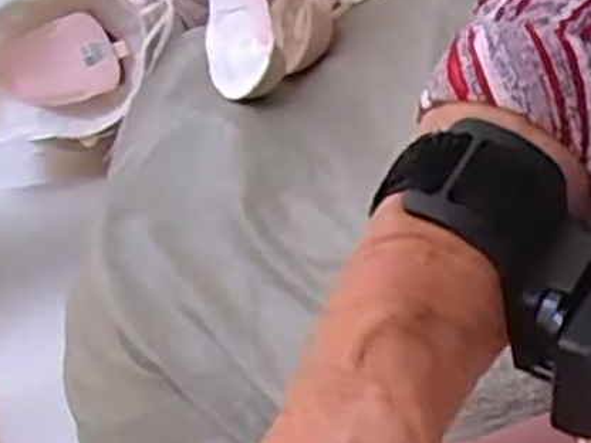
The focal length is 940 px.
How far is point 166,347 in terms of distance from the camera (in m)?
0.612

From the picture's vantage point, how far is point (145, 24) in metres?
0.983

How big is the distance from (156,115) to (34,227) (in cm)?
22.0

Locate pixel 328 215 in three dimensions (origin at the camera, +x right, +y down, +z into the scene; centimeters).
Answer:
(2.3, -0.4, 66.2)

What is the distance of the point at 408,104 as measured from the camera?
0.685 m

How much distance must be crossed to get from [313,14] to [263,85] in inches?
2.90

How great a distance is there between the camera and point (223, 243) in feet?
2.195

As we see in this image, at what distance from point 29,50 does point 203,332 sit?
438 millimetres

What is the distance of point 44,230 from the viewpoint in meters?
0.920

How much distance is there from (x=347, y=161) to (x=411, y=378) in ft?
1.581

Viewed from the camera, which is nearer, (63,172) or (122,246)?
(122,246)

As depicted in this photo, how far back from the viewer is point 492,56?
26.9 cm

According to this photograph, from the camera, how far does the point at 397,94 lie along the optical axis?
0.694 metres

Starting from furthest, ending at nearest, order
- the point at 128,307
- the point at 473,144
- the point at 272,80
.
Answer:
1. the point at 272,80
2. the point at 128,307
3. the point at 473,144

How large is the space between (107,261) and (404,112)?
0.784 ft

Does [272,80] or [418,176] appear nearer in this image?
[418,176]

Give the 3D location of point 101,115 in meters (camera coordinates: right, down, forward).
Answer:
(-0.200, -0.109, 0.961)

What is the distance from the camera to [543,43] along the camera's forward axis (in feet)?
0.870

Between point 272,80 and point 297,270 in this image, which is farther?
point 272,80

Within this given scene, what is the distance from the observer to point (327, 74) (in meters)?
0.796

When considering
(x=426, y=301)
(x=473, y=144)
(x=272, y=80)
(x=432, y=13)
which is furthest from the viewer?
(x=272, y=80)

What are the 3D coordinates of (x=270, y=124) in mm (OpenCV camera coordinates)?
(-20, -79, 764)

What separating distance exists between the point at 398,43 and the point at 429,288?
52.0 cm
